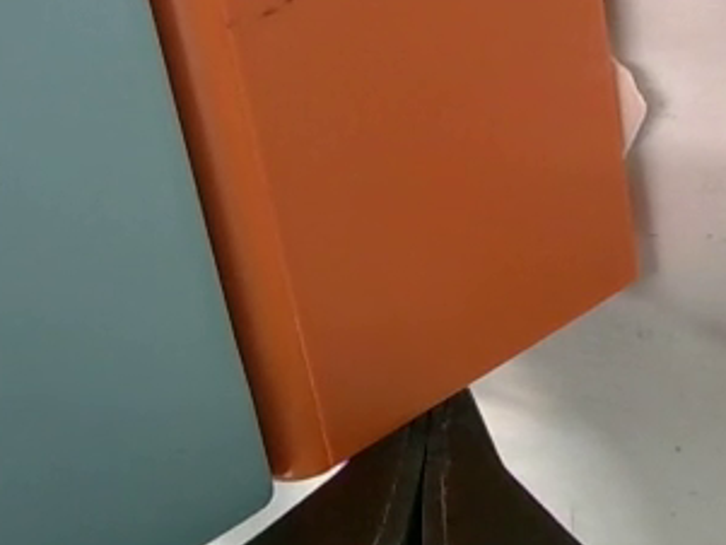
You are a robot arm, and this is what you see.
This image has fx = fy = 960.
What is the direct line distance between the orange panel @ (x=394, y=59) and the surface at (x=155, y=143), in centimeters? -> around 3.0 centimeters
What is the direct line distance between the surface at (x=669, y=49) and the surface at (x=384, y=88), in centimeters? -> around 5.4 centimeters
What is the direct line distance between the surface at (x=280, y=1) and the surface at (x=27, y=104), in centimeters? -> around 2.8 centimeters
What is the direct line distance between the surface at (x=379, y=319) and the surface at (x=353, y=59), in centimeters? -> around 3.0 centimeters
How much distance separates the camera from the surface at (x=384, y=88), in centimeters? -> around 11.1 centimeters
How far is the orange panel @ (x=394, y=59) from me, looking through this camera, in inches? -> around 4.4 inches
